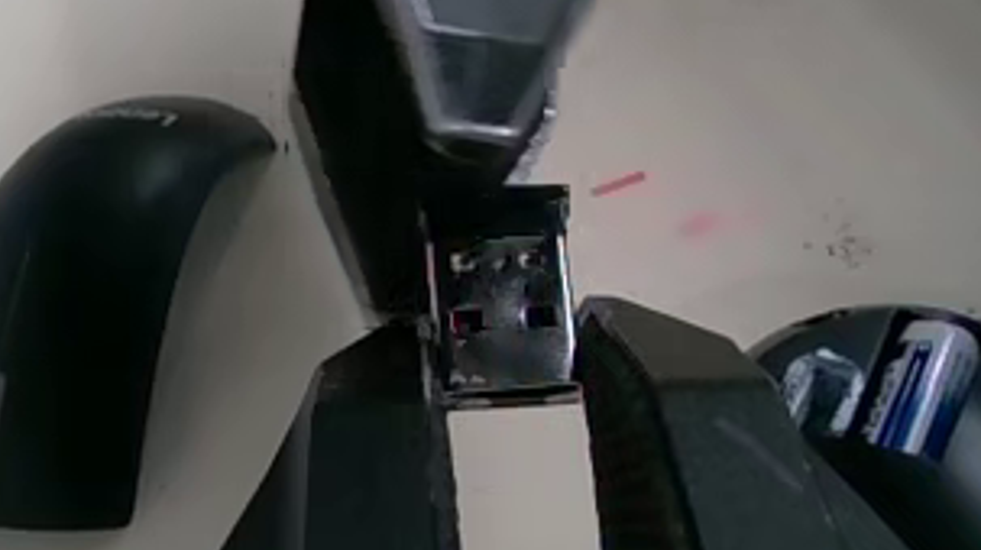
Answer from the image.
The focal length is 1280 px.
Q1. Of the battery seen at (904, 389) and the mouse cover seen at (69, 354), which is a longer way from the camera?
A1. The mouse cover

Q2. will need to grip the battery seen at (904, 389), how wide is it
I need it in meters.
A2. 0.011 meters

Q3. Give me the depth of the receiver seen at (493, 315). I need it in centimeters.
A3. 10.8 centimeters

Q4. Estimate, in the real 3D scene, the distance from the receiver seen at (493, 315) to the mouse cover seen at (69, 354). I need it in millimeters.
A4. 161 millimeters

